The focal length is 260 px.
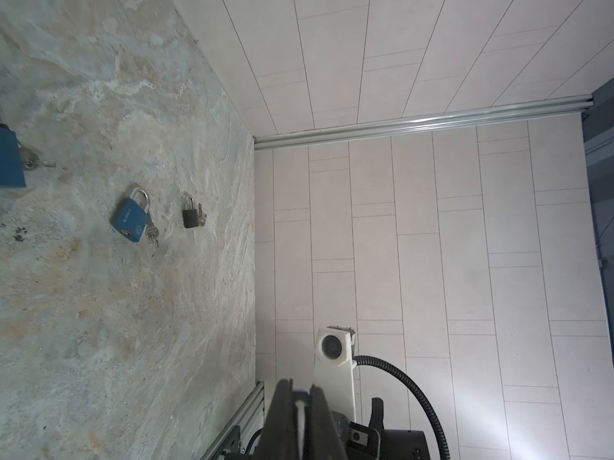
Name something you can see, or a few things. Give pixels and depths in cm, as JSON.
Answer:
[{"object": "small black padlock", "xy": [190, 217], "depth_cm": 41.8}]

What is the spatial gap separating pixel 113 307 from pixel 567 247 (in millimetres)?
1033

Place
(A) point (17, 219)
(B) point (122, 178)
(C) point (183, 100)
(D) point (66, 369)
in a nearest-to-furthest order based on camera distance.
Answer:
(A) point (17, 219), (D) point (66, 369), (B) point (122, 178), (C) point (183, 100)

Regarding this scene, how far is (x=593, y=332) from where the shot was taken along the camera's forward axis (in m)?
0.707

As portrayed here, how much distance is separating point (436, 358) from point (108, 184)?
2.750 feet

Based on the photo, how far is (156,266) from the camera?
342 mm

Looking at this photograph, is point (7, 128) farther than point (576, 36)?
No

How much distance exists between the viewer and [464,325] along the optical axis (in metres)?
0.741

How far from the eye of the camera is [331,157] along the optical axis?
864mm

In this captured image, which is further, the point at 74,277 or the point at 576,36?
the point at 576,36

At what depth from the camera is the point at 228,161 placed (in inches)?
24.31

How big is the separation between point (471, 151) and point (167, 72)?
0.814 m

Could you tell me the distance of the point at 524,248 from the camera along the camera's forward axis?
75.6 cm

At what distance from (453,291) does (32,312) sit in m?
0.863

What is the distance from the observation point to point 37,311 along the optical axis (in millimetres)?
196

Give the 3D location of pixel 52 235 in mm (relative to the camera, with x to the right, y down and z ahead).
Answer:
(-227, 4, 214)

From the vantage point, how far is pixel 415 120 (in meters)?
0.824

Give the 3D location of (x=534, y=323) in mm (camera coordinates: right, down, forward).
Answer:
(609, 237, 724)
